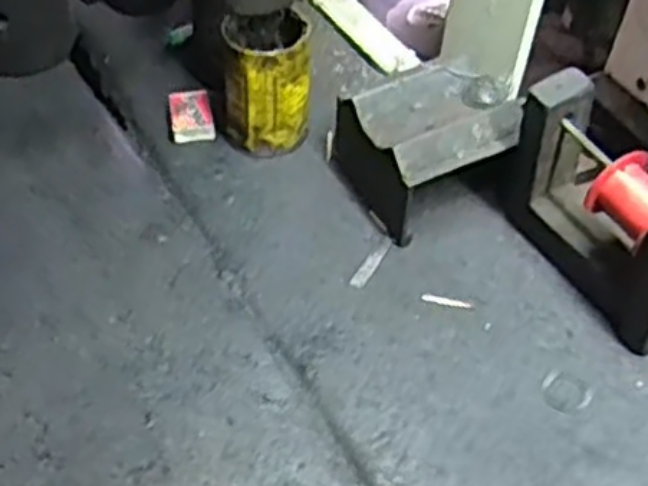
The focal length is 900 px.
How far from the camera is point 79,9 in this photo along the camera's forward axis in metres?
0.960

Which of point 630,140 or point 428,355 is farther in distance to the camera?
point 630,140

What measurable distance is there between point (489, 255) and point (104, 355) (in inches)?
12.68

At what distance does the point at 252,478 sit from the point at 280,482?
2.0 cm

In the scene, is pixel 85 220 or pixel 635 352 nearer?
pixel 635 352

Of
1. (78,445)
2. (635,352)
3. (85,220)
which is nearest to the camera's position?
(78,445)

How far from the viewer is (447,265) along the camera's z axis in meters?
0.747

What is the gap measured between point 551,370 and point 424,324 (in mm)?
98

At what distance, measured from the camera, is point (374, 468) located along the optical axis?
620 millimetres

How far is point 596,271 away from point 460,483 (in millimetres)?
205

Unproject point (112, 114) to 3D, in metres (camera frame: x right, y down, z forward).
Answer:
(-0.204, -0.124, 0.866)

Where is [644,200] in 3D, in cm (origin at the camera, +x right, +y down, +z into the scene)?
(21.4, -2.8, 62.8)

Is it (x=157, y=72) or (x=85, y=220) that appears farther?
(x=157, y=72)

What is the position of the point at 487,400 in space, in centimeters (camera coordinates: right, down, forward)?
(11.8, 11.4, 66.2)

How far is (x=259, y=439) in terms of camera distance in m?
0.635

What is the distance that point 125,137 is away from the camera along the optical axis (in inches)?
33.31

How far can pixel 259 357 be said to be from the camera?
0.678 meters

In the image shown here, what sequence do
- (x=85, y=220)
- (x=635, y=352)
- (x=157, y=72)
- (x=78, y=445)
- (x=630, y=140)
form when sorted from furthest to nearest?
1. (x=630, y=140)
2. (x=157, y=72)
3. (x=85, y=220)
4. (x=635, y=352)
5. (x=78, y=445)

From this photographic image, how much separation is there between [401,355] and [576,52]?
76.72 inches

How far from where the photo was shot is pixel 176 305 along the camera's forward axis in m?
0.707

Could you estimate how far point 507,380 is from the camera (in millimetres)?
675

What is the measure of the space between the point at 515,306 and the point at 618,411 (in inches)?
4.41

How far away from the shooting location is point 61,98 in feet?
2.883
